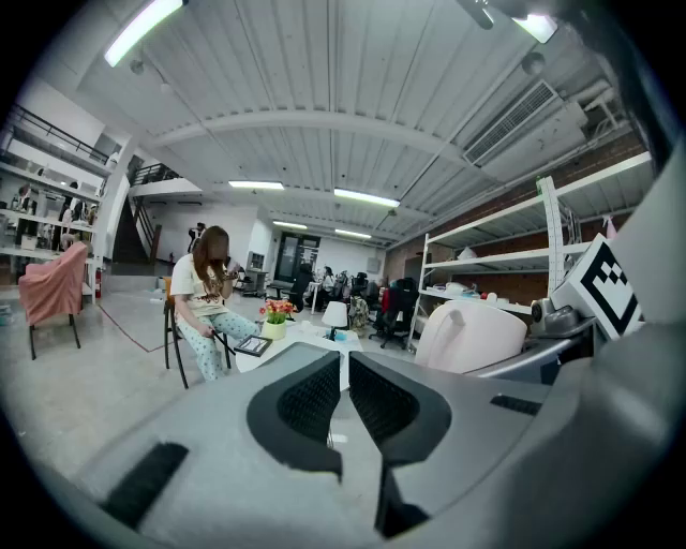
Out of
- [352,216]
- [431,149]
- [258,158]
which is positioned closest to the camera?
[431,149]

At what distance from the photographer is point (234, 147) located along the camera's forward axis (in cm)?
208.1

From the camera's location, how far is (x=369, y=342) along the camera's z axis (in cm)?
261.6

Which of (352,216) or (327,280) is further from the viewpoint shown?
(352,216)

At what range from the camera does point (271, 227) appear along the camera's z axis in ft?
18.25

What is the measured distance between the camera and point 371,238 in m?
5.48

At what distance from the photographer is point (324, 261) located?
5431 mm

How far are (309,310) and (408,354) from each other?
2.52 meters

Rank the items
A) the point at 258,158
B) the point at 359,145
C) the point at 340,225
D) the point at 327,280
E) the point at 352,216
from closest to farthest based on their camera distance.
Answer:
1. the point at 359,145
2. the point at 258,158
3. the point at 327,280
4. the point at 352,216
5. the point at 340,225

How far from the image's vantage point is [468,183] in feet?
6.92

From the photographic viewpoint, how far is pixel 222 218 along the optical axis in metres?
4.30

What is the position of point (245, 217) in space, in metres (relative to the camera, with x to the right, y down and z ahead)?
(-3.054, -1.779, 4.499)

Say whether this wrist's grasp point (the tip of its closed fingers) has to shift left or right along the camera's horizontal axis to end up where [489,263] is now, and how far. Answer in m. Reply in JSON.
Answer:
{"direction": "right", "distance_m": 1.583}

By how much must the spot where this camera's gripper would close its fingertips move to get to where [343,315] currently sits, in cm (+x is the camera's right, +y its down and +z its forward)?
(-0.7, 28.9, 118.5)

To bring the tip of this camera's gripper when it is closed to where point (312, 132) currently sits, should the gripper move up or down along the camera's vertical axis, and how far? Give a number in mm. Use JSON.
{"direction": "up", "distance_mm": 2021}

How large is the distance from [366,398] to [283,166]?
356.3 centimetres

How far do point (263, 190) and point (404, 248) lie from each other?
14.642 ft

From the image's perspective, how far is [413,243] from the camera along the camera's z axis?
456.8cm

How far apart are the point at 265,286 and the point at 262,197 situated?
2895 millimetres

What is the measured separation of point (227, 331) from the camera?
1038 millimetres

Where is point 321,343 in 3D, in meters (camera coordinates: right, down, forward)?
(-0.112, 0.351, 0.772)

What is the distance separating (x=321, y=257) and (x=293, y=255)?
1026 millimetres

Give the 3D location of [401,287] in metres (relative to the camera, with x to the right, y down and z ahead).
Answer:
(0.912, 0.224, 2.469)

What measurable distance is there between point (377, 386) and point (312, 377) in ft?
0.12

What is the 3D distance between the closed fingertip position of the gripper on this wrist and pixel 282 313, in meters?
0.69

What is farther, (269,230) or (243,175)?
(269,230)

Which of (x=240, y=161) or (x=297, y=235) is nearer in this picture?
(x=240, y=161)
